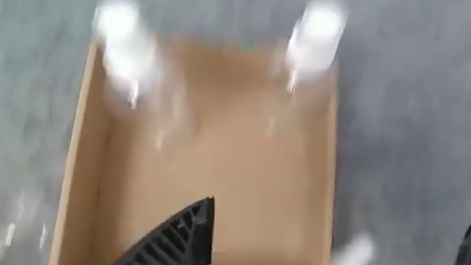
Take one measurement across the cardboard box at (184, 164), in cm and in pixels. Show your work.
Actual size ≈ 15.6 cm
Edges: (68, 158), (334, 174)
Apparent size = √((334 − 68)² + (174 − 158)²) = 266 px
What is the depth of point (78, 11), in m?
0.342
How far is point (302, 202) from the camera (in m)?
0.302
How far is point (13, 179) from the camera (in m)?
0.291
